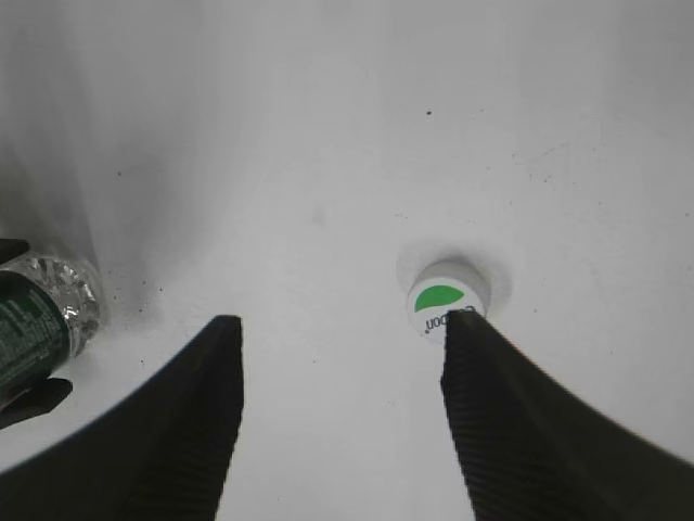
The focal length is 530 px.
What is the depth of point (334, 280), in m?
0.233
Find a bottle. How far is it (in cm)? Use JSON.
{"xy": [49, 292], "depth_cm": 26.8}
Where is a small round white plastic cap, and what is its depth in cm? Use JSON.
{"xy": [449, 287], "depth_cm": 19.4}
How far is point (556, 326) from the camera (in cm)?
20.3
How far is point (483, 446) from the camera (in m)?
0.094
